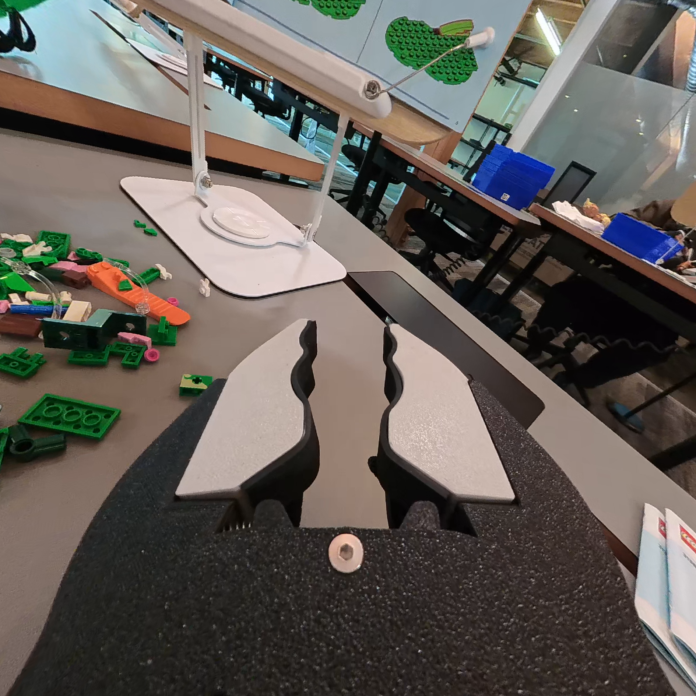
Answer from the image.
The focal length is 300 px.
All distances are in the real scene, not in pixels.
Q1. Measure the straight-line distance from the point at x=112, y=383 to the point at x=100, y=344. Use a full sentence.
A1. The straight-line distance between the point at x=112, y=383 and the point at x=100, y=344 is 0.023m.

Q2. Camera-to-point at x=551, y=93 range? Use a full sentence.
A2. The camera sees the point at x=551, y=93 at a depth of 2.787m.

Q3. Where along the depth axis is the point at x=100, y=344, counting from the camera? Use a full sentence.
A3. In this image, the depth of the point at x=100, y=344 is roughly 0.163m.

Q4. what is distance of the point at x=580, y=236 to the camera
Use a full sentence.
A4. Seen from the camera, the point at x=580, y=236 lies at a depth of 1.138m.

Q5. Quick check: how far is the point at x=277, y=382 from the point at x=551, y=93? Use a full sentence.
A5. Taking depth into account, the point at x=277, y=382 and the point at x=551, y=93 are 4.095m apart.

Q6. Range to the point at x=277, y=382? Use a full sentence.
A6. The distance from the camera to the point at x=277, y=382 is 0.091m.

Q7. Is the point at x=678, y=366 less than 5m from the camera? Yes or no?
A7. yes

